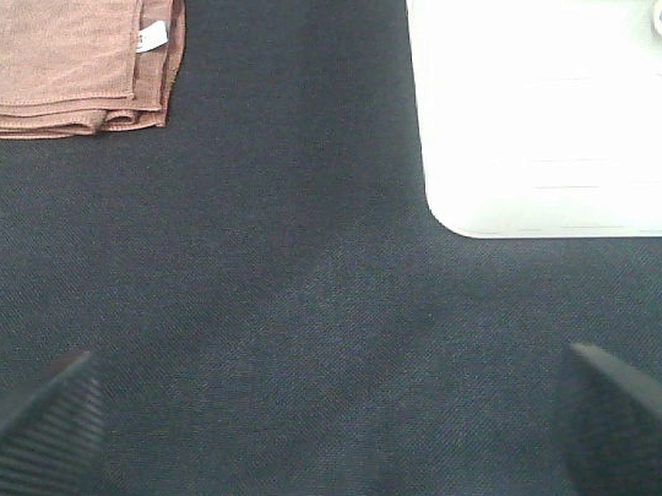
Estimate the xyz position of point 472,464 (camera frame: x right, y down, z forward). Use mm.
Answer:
(73, 113, 324)

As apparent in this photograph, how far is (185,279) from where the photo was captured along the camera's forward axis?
0.388 meters

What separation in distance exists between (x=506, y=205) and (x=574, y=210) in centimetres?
4.0

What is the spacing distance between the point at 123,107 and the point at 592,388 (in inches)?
16.98

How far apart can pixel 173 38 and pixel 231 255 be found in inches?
8.97

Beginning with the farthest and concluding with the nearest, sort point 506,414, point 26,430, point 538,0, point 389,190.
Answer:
point 389,190
point 506,414
point 538,0
point 26,430

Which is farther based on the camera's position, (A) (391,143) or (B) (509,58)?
(A) (391,143)

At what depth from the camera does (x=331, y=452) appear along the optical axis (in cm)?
32.8

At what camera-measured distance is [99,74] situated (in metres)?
0.475

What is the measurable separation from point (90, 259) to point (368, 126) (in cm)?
21.8

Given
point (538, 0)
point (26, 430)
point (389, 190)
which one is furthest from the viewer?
point (389, 190)

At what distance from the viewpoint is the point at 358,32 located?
521 millimetres

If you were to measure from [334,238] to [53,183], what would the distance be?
204 mm

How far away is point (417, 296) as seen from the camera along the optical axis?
379 mm

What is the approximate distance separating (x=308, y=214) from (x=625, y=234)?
0.204 meters

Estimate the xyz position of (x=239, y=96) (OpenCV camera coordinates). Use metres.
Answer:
(-0.072, -0.120, 0.481)

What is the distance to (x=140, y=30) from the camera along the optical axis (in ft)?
1.668

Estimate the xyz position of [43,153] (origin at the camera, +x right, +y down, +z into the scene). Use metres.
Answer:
(-0.210, -0.069, 0.449)

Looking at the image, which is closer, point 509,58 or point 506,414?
point 509,58

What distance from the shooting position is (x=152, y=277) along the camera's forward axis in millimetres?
389

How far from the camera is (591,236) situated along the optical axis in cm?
39.9

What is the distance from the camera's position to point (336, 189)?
16.83 inches

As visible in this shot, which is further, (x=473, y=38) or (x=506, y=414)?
(x=506, y=414)
